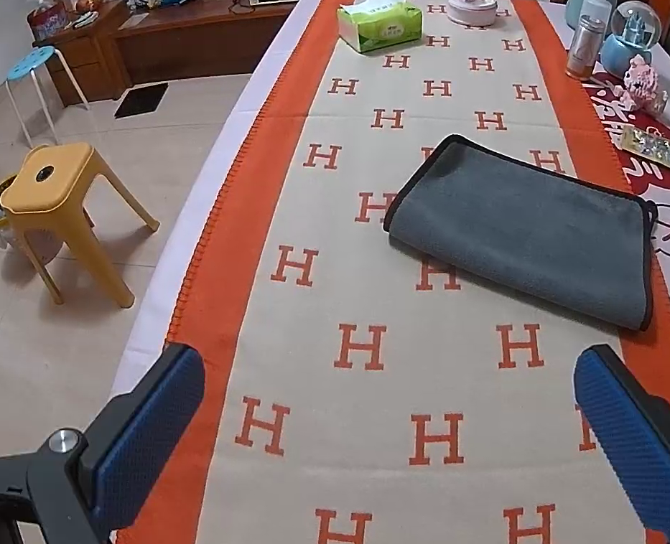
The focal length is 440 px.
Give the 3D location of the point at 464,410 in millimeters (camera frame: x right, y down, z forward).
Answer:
(109, 122, 360)

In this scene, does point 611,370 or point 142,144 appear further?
point 142,144

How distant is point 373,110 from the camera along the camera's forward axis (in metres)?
0.613

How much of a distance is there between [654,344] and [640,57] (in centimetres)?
49.6

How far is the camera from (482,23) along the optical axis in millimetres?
760

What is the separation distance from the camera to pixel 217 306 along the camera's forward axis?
44.8cm

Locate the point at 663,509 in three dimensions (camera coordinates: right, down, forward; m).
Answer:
(0.061, 0.050, 0.059)

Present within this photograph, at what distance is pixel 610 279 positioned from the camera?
388mm

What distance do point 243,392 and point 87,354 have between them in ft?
3.871

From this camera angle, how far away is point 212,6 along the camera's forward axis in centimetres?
190.4

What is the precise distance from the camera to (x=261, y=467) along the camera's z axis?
350 millimetres

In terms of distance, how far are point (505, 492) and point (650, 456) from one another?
0.293m

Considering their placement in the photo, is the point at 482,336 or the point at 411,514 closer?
the point at 411,514

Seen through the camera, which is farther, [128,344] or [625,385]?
[128,344]

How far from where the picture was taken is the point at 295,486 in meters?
0.339

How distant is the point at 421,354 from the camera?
395 mm

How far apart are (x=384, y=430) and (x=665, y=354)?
0.292m
